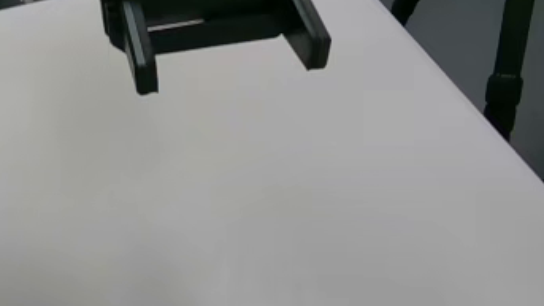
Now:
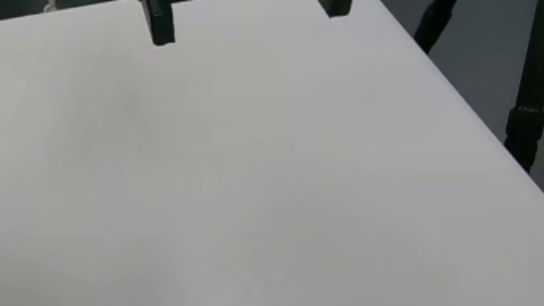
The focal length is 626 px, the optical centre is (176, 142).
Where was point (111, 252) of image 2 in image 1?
[107, 245]
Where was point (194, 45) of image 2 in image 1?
hidden
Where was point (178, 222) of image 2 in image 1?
[171, 211]
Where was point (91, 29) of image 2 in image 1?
[70, 19]
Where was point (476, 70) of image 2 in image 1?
[454, 35]
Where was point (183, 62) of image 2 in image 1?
hidden
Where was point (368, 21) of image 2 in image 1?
out of view
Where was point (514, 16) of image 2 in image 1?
out of view
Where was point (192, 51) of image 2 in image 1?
hidden
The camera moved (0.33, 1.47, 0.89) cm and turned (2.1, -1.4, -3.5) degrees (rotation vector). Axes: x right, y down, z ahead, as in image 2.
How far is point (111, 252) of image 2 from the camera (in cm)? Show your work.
Same point in image 1: (107, 245)
Lens distortion: small
With the camera's turn undone = (107, 245) rotated by (-2.1, 1.4, 3.5) degrees = (115, 264)
Shift in y = 264 − 252 = 12 px
Pixels from centre = 264 − 142 = 122 px
Depth = (focal length × move down − pixels from centre × move ahead) ÷ shift = (626 × 1.47 − 122 × 0.89) ÷ 12 = (920.22 − 108.58) ÷ 12 = 811.64 ÷ 12 = 67.6 cm
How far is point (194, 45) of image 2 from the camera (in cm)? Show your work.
Same point in image 1: hidden, so can't triangulate
Depth ≈ 101.2 cm
